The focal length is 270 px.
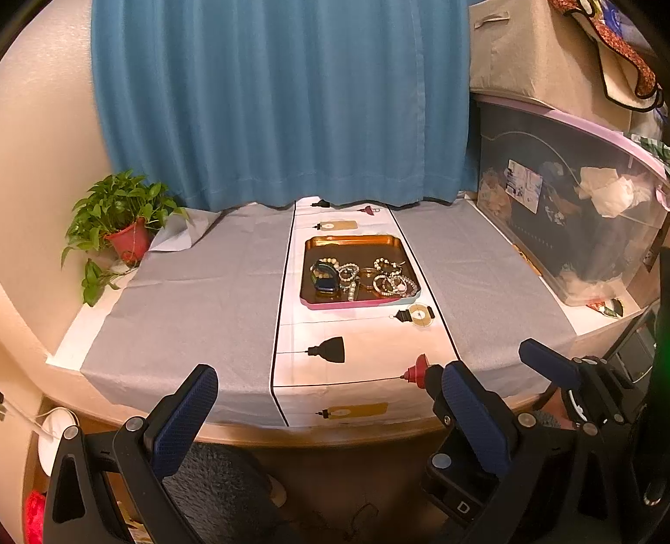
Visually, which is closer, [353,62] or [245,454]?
[245,454]

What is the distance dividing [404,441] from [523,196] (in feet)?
2.793

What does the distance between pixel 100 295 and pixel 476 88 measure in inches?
52.43

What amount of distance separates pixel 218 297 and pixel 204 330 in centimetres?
10.0

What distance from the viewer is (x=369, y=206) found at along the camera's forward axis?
0.912m

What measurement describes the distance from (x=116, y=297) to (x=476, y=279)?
0.989 meters

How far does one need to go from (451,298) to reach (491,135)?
604 millimetres

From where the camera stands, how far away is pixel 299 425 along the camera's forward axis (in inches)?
18.93

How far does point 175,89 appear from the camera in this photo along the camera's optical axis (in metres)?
0.585

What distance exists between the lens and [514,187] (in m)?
0.644

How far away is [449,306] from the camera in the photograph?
52.1 centimetres

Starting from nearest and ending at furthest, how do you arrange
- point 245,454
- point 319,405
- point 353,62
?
point 319,405 < point 245,454 < point 353,62

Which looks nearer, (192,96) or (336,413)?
(336,413)

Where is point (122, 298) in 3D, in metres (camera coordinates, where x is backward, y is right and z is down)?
(-0.586, -0.607, 0.067)

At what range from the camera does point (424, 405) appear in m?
0.456

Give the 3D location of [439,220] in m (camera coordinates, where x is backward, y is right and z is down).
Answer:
(-0.820, 0.342, -0.170)

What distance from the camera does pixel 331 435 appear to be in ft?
2.115

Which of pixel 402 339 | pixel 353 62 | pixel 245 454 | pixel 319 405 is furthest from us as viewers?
pixel 353 62

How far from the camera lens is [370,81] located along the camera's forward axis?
636 mm

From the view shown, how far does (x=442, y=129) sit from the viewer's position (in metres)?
0.742

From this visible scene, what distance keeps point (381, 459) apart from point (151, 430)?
0.858 metres

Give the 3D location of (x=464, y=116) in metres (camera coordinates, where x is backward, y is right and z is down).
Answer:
(-0.678, 0.412, -0.503)

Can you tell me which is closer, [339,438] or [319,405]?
[319,405]
